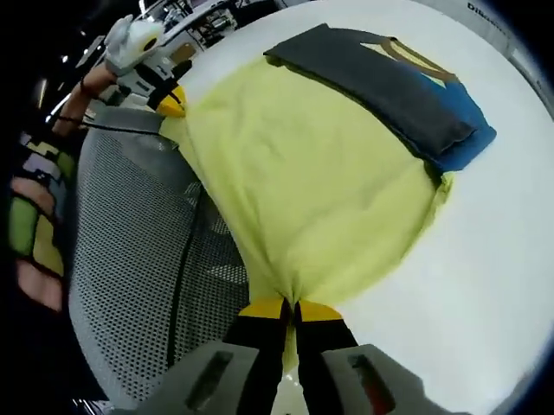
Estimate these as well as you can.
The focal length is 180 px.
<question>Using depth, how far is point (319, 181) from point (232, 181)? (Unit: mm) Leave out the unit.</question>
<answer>74</answer>
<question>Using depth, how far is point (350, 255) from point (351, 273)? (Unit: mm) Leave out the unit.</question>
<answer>14</answer>
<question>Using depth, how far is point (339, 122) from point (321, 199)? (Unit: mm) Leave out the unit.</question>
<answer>86</answer>
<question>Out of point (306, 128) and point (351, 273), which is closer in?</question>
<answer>point (351, 273)</answer>
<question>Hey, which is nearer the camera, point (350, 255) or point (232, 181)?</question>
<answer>point (350, 255)</answer>
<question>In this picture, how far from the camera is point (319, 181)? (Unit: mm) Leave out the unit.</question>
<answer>149</answer>
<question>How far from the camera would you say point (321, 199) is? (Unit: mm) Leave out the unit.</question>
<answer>144</answer>
